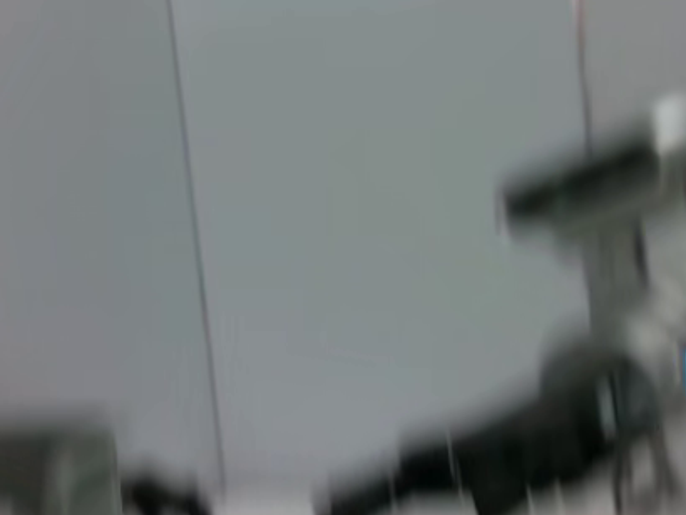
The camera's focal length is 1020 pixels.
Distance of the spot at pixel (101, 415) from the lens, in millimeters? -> 819 mm
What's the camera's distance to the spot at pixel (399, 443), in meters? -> 0.984 m
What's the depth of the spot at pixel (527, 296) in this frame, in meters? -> 0.938 m
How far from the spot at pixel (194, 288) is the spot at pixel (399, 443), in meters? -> 0.246 m
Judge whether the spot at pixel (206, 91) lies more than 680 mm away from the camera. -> Yes
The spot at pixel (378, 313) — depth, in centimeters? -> 97.8 cm
